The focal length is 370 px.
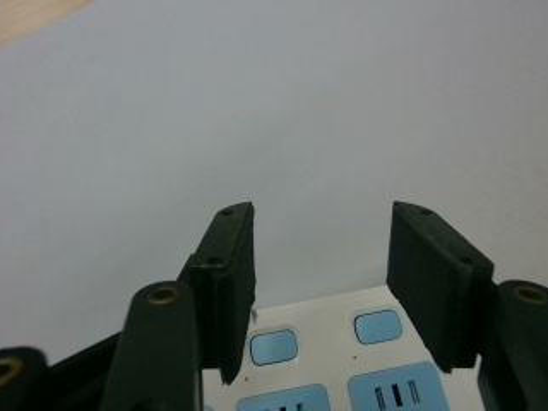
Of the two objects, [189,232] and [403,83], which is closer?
[189,232]

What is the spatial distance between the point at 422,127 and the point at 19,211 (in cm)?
24.2

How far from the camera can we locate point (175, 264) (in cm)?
19.8

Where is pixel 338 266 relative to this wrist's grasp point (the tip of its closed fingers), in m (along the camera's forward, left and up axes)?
(0.077, -0.018, -0.024)

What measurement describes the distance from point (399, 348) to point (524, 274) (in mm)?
86

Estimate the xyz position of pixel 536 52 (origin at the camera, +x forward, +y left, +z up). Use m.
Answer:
(0.243, -0.180, 0.105)

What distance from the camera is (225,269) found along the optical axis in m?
0.073

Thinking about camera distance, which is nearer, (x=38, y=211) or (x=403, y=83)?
(x=38, y=211)

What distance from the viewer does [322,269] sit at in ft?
0.622

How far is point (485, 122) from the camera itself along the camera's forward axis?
0.221 m

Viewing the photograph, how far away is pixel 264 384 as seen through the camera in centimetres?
14.2

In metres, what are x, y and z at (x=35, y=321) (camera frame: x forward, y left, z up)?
(0.190, 0.119, -0.058)

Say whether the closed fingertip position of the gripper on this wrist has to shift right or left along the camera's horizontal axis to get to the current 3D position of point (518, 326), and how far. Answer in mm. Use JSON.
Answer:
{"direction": "right", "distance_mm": 25}

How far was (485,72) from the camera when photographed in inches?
9.37

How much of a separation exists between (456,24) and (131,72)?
234mm

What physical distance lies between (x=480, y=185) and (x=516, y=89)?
8.0 centimetres

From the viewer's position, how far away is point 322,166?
8.53 inches

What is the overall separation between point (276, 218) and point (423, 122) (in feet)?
0.361

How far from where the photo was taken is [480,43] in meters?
0.250

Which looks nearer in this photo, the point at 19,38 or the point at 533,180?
the point at 533,180

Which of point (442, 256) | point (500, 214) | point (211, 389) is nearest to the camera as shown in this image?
point (442, 256)

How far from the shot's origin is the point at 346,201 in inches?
8.09

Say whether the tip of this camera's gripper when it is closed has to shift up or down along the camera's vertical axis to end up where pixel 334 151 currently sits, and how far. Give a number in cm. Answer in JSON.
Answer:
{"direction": "up", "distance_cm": 4.0}

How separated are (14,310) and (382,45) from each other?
10.74 inches

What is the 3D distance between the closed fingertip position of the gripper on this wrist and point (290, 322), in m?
0.057

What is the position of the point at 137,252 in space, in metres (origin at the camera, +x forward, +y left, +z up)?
(0.203, 0.073, -0.025)

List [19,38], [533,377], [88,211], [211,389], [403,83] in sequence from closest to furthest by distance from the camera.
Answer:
[533,377], [211,389], [88,211], [403,83], [19,38]
